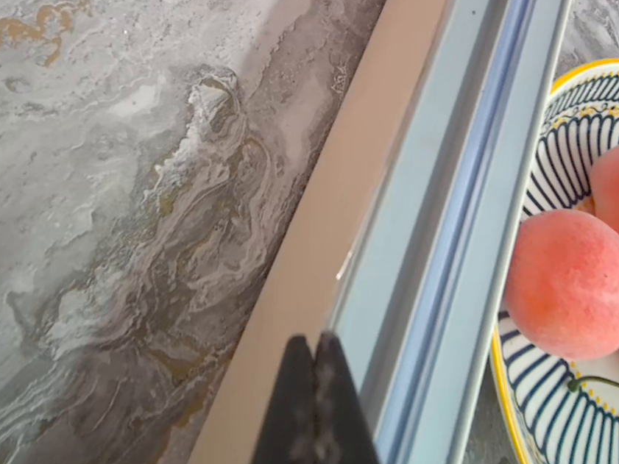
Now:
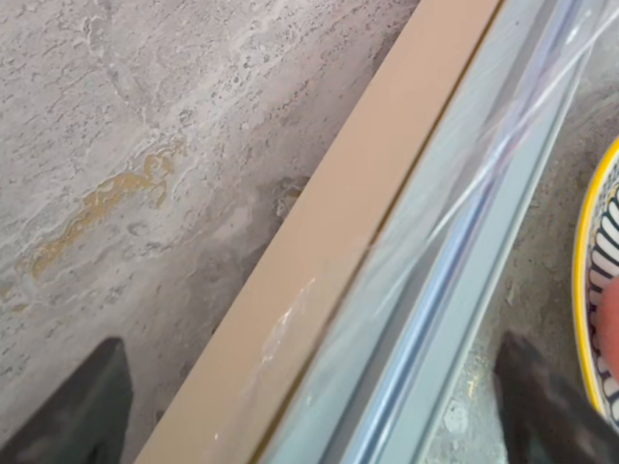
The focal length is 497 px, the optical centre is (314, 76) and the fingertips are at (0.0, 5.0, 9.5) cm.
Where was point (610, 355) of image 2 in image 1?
[513, 292]
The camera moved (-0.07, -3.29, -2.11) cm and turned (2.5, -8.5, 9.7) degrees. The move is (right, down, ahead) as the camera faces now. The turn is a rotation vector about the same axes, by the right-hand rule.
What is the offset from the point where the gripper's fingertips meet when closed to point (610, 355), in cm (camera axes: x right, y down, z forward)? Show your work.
Same point in image 1: (513, 292)
Lens distortion: small
With the camera's turn undone = (513, 292) rotated by (-2.5, 8.5, -9.7) degrees = (650, 290)
Disparity in y = 290 - 355 = -65 px
Pixels from centre = 290 - 76 = 214 px
Depth = (focal length * move down - pixels from centre * move ahead) / disparity = (497 * (-3.29) - 214 * (-2.11)) / (-65) = (-1635.13 - (-451.54)) / (-65) = -1183.59 / (-65) = 18.2 cm
Right of the camera ~ 10.8 cm
Down from the camera ~ 9.6 cm
Offset = (right, down, depth) - fingertips = (10.8, 9.6, 18.2) - (0.0, 5.0, 9.5) = (10.8, 4.6, 8.7) cm
Between the fingers? no
